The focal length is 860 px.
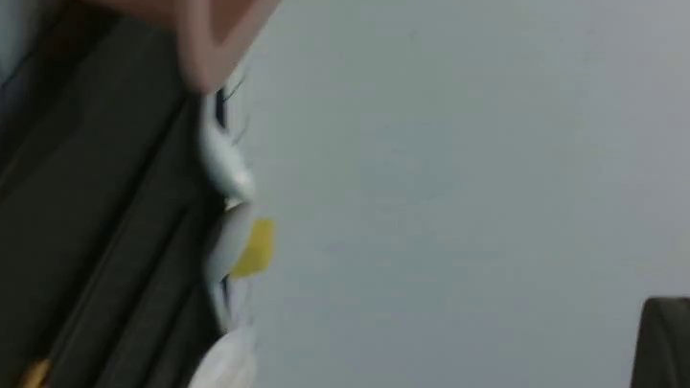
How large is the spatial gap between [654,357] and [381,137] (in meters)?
0.612

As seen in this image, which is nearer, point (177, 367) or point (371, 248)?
point (177, 367)

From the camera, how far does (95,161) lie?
1.302 ft

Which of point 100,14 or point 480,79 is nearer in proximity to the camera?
point 100,14

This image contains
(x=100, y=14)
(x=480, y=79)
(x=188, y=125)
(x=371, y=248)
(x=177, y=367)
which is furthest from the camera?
(x=371, y=248)

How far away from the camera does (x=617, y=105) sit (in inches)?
26.14

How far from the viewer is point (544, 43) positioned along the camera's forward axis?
649 millimetres

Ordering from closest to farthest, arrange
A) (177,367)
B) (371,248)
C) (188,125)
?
(188,125)
(177,367)
(371,248)

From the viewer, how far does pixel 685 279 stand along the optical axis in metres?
0.731

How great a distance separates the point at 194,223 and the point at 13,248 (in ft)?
0.837

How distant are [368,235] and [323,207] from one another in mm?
47

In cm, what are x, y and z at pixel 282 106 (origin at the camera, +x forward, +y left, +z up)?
(71.4, 5.2, 7.2)

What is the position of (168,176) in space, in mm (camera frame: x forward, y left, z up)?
(510, 102, 10)

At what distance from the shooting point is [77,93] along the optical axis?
32.4 cm

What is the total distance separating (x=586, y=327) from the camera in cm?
77.1

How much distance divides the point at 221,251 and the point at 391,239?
19.3 centimetres

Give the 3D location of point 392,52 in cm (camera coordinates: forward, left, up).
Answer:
(67.4, -3.7, 11.2)

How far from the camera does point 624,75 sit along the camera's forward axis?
0.651 meters

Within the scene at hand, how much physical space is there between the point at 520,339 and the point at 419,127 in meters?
0.228

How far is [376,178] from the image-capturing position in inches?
28.88

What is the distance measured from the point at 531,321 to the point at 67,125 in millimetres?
547

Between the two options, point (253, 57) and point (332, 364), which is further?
point (332, 364)

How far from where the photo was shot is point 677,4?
618 mm
